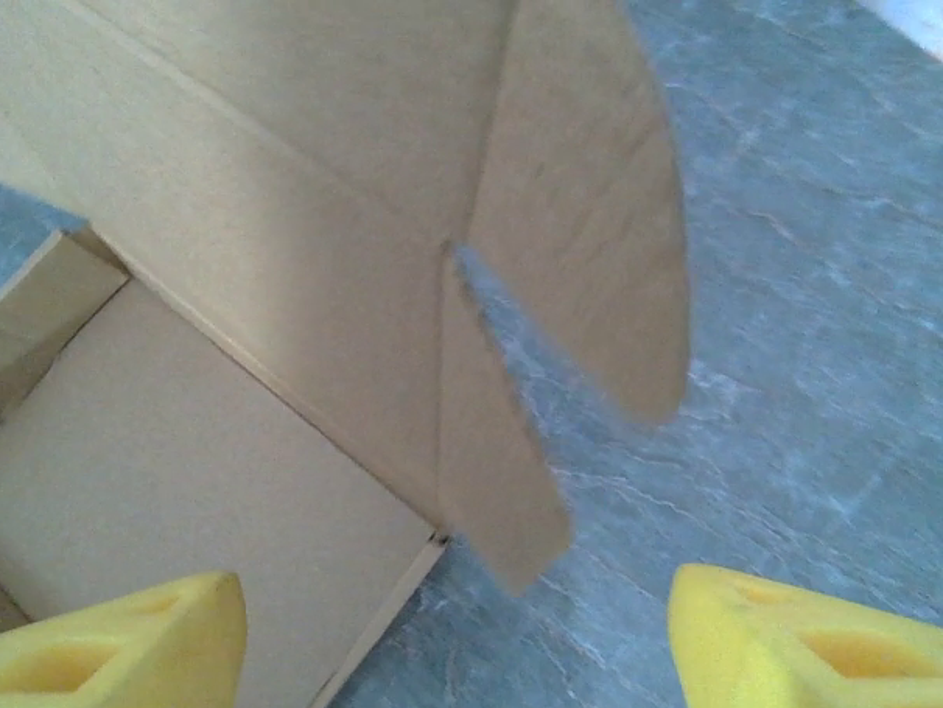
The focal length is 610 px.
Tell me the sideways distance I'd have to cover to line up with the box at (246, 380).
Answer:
left: 9.4 centimetres
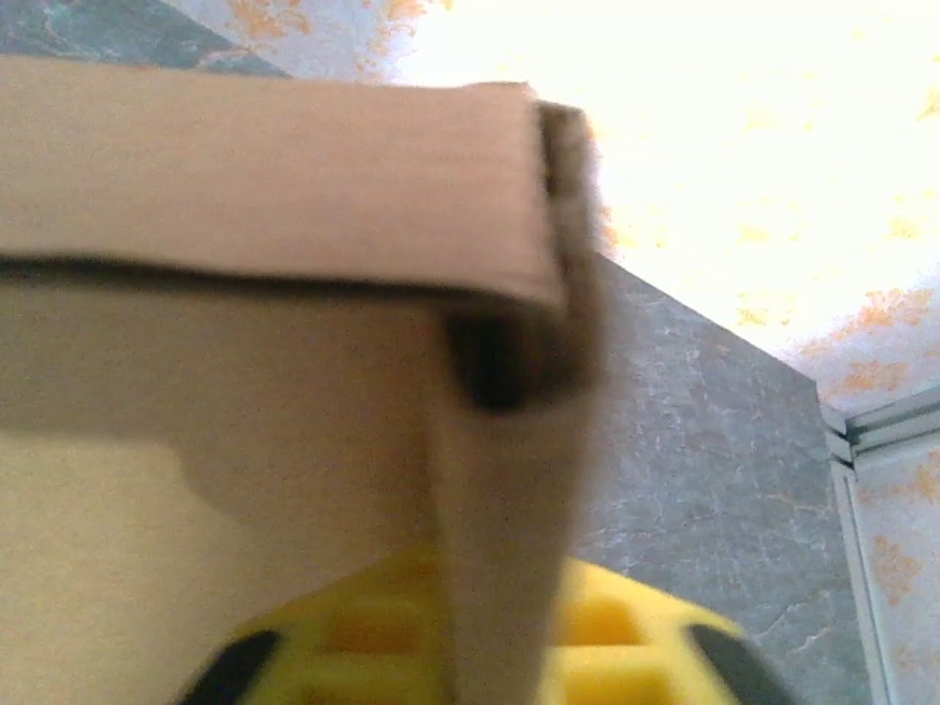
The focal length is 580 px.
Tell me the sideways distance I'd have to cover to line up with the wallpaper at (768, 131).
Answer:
right: 18.0 centimetres
